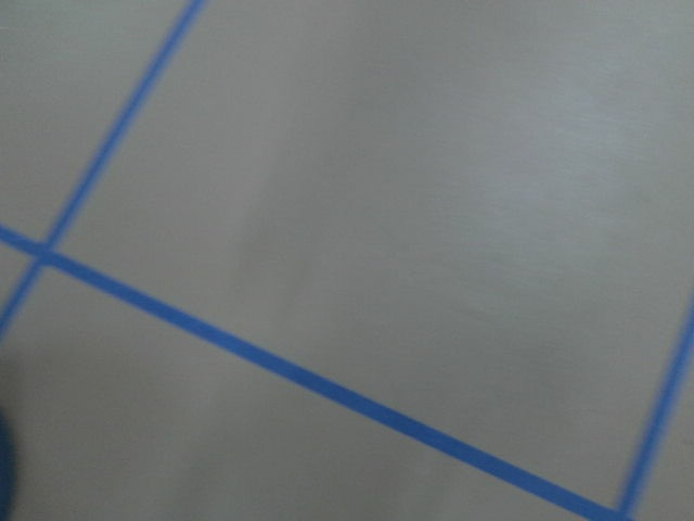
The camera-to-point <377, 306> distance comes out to 309 millimetres.
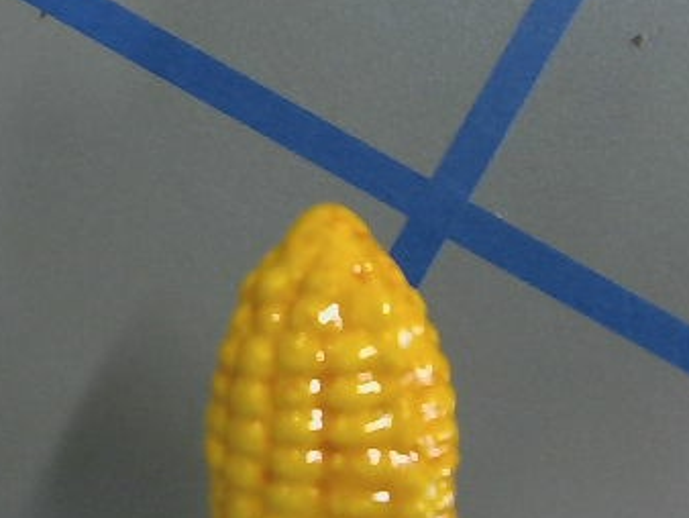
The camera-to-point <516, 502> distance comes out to 230 millimetres.
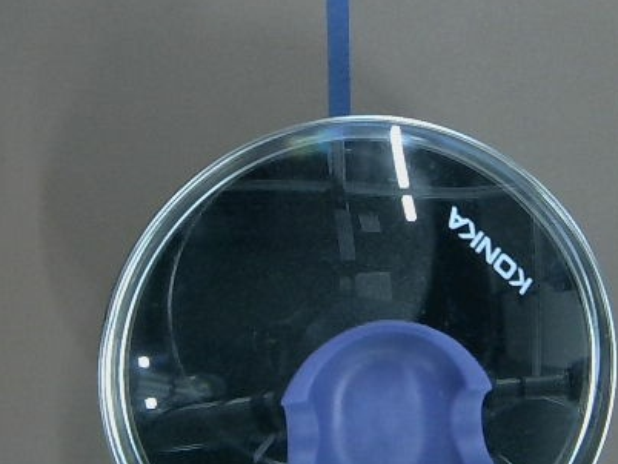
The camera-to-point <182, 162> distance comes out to 316 millimetres.
